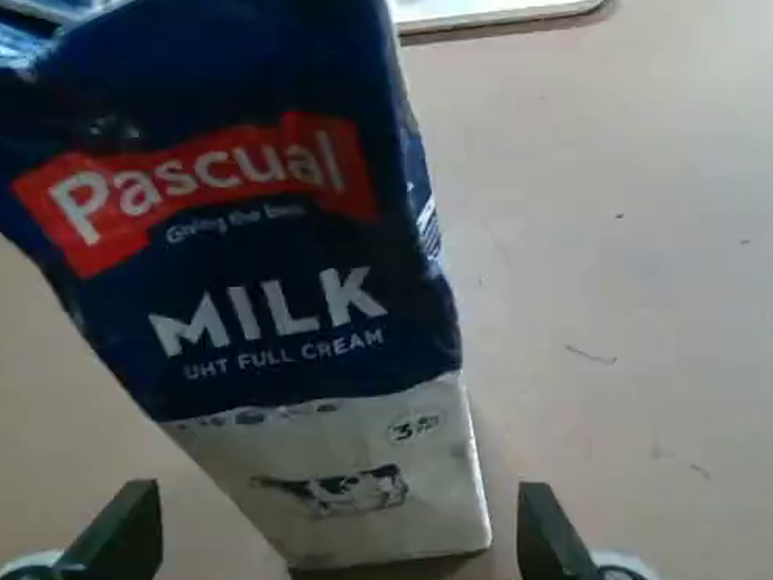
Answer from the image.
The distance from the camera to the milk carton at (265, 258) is 0.103 m.
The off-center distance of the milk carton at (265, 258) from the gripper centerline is 0.010 m to the left.
